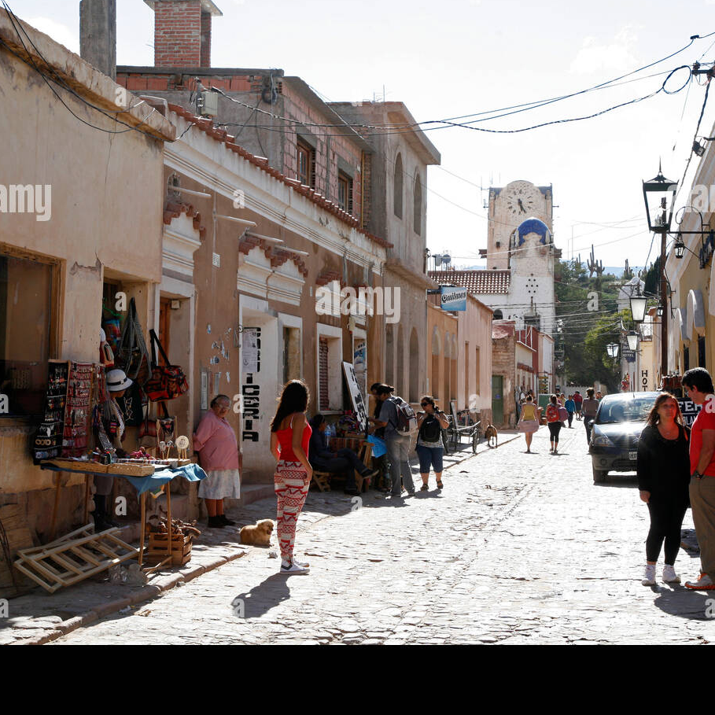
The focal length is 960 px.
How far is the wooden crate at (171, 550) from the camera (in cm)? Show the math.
Opposite edges: (145, 548), (192, 548)
True span ≈ 40.3 cm
Span in the image = 192 − 145 = 47 px
Depth = focal length × true span / span in the image = 960 × 40.3 / 47 = 823.1 cm
